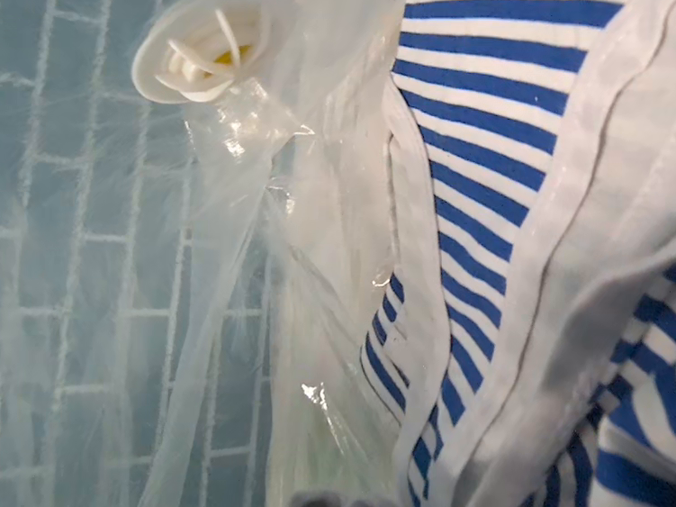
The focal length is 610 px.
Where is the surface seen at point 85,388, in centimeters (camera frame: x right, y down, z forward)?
(-21.1, 10.7, 64.8)

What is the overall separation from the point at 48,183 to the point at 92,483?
0.25m

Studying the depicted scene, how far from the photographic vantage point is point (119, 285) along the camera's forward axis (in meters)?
0.65

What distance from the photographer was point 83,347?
647 mm

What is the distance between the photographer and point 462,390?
14.1 cm

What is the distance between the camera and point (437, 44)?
0.16m

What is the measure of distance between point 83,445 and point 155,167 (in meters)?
0.24

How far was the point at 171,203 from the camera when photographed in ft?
2.17

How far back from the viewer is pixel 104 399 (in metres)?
0.65

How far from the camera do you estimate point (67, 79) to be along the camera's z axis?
636 mm

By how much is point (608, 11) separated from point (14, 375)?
0.64 m

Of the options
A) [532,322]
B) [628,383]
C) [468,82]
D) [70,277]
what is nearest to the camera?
[628,383]

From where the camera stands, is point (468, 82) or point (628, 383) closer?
point (628, 383)

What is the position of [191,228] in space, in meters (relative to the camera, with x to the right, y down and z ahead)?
(-0.134, -0.027, 0.664)

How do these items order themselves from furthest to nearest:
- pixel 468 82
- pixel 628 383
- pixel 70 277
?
pixel 70 277
pixel 468 82
pixel 628 383

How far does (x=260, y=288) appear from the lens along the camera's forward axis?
678 millimetres

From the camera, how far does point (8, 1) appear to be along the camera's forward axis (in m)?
0.62

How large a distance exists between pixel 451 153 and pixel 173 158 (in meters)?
0.54

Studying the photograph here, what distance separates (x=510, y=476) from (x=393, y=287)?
0.10 m

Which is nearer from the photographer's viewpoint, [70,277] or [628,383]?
[628,383]

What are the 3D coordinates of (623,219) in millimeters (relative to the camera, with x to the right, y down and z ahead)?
(45, -4, 88)
